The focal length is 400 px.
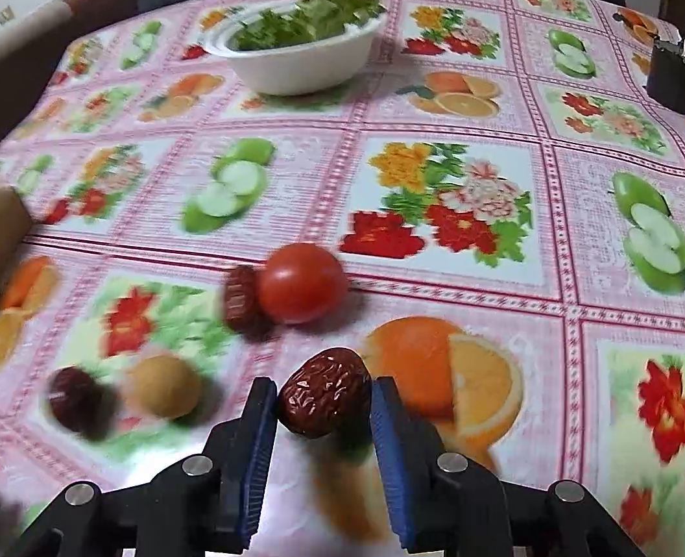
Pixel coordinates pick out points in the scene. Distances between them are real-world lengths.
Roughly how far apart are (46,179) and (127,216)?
0.152 m

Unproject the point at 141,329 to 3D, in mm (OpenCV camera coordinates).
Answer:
(-94, 24, 170)

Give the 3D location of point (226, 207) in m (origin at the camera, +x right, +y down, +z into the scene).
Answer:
(-0.065, -0.040, 0.215)

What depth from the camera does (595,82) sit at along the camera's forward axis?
0.919ft

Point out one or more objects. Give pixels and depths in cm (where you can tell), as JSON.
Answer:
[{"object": "tan round fruit", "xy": [160, 387], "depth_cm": 12.8}, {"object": "wrinkled red date", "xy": [324, 399], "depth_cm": 11.0}, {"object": "black box", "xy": [675, 74]}, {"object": "dark red fruit", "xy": [74, 397], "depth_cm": 12.9}, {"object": "tomato", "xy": [301, 283], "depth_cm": 14.8}]

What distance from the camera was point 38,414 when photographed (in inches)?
5.67

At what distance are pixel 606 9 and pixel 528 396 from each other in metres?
0.498

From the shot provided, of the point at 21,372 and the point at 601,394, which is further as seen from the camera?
the point at 21,372

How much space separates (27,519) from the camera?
0.110 m

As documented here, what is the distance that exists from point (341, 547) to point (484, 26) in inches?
16.87

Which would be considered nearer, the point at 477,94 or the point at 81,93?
the point at 477,94

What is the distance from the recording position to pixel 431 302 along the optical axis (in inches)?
6.40

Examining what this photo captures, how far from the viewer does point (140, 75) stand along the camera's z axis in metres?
0.376

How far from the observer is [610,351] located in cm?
13.5

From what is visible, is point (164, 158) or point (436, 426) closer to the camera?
point (436, 426)

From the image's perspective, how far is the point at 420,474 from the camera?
76 millimetres

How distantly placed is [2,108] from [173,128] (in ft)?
4.114

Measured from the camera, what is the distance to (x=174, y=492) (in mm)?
64
